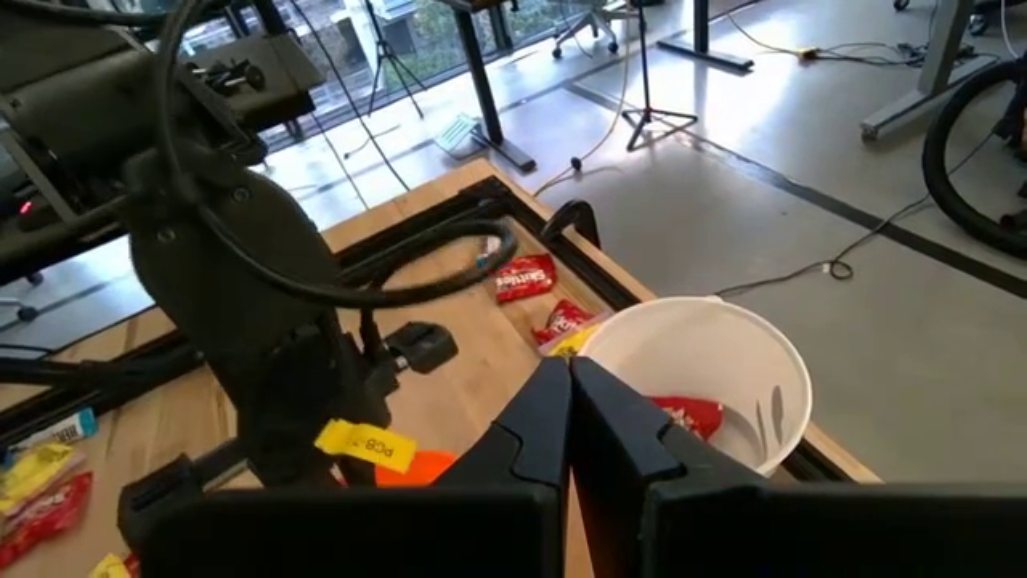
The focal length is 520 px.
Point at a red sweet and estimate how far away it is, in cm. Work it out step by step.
Location: (568, 315)
Edges: (534, 337), (578, 308)
Size in the image = sqrt((578 - 534)^2 + (337 - 308)^2) = 53 px
Real size: about 5.5 cm
Depth = focal length * real size / size in the image = 520 * 5.5 / 53 = 54.0 cm
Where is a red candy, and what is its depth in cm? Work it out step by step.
Location: (525, 280)
Edges: (496, 283), (554, 270)
Size in the image = sqrt((554 - 496)^2 + (283 - 270)^2) = 59 px
Real size: about 6.9 cm
Depth = focal length * real size / size in the image = 520 * 6.9 / 59 = 60.8 cm
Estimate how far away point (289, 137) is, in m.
3.431
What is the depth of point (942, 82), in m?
2.194
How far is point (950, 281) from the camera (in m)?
1.518
